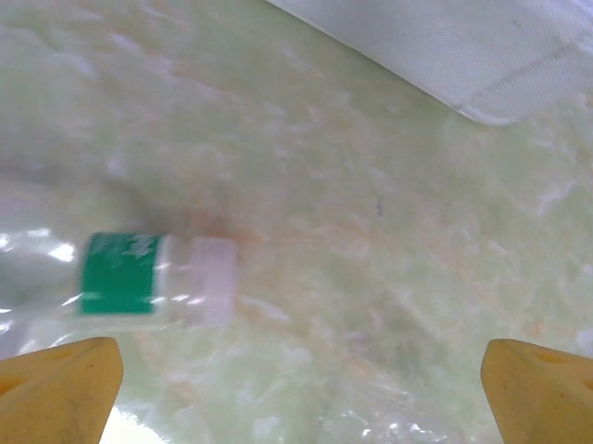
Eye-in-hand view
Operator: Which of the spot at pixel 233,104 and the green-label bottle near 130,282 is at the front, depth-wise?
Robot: the green-label bottle near 130,282
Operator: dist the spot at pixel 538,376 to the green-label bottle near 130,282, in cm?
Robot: 13.3 cm
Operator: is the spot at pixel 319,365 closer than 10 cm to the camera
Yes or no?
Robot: no
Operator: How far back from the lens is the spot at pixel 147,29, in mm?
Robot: 192 mm
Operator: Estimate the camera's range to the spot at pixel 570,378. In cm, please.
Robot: 6.8 cm
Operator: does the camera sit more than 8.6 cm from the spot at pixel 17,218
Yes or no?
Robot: yes
